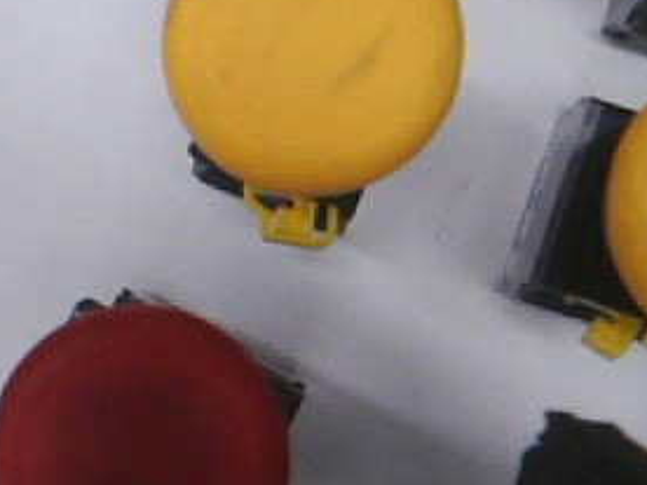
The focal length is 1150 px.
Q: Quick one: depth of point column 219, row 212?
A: Point column 219, row 212 sits about 21.8 centimeters away.
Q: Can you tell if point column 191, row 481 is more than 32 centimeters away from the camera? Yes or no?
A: No.
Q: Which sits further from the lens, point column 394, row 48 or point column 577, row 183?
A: Point column 577, row 183, by depth.
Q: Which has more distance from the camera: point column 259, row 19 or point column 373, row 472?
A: Point column 373, row 472 is more distant.
